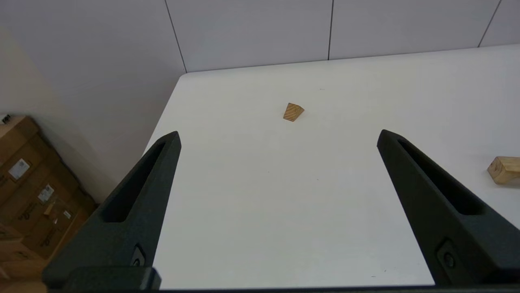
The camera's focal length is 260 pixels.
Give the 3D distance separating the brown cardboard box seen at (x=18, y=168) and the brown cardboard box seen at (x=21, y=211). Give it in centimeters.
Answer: 14.9 centimetres
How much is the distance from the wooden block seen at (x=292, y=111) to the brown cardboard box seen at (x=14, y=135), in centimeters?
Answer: 93.9 centimetres
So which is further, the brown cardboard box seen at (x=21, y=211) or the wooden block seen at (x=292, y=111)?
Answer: the brown cardboard box
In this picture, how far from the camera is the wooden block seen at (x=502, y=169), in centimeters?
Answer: 36.4 centimetres
